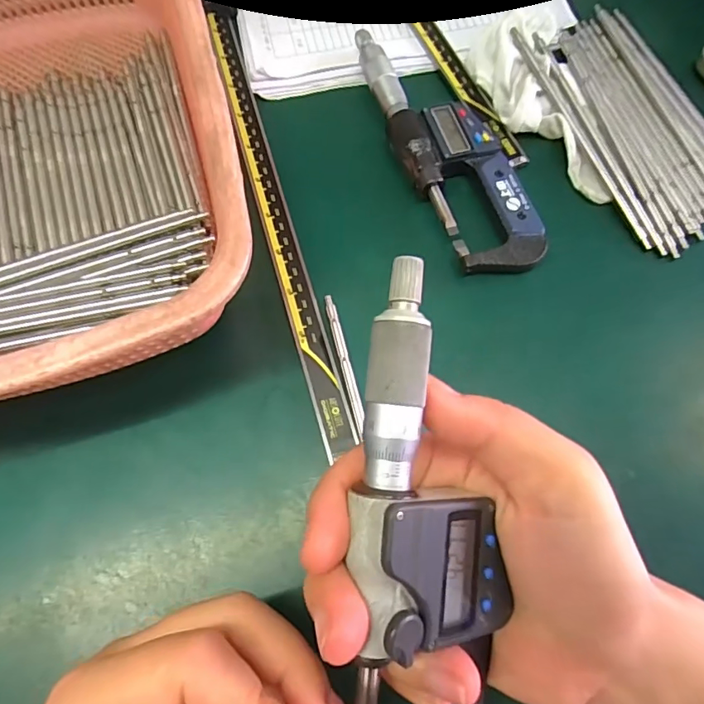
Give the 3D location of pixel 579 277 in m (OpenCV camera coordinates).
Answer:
(0.128, -0.042, 0.286)

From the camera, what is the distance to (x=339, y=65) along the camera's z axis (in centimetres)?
33.1

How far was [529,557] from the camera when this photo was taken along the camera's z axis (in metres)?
0.146

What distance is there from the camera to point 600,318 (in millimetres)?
278

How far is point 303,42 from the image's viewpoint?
1.100ft

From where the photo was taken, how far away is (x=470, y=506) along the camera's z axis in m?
0.149

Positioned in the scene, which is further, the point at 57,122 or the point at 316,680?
the point at 57,122

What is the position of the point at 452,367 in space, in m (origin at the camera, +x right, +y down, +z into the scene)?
(0.053, 0.008, 0.267)

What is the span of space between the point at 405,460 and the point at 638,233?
0.731 feet

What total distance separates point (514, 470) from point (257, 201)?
8.31 inches

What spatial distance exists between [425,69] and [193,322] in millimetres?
245

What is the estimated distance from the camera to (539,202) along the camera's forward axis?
0.989 feet

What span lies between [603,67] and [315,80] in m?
0.182

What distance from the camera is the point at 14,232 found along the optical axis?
272mm

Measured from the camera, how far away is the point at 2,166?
0.286 meters

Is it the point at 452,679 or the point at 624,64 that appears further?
the point at 624,64

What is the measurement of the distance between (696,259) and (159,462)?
305 millimetres

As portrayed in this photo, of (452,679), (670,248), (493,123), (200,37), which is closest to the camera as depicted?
(452,679)

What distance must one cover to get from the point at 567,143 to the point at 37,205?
0.301 meters

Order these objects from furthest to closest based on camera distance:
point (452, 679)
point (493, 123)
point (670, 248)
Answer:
1. point (493, 123)
2. point (670, 248)
3. point (452, 679)

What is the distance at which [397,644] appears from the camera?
13.4 centimetres

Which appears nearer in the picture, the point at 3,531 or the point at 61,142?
the point at 3,531

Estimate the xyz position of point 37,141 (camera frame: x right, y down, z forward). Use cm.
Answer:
(-18.0, -12.1, 29.1)
